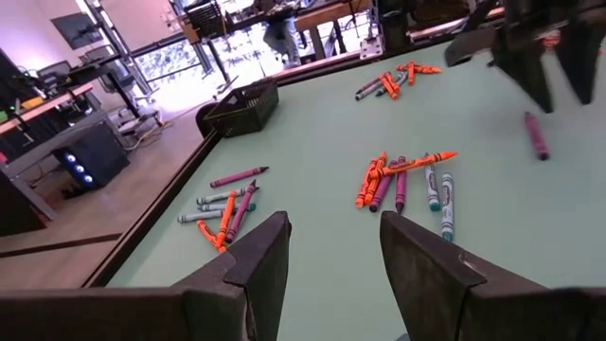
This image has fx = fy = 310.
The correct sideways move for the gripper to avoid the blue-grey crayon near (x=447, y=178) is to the left.
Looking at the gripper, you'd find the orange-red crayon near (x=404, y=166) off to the right in this shot.
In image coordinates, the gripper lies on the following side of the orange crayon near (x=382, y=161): left.
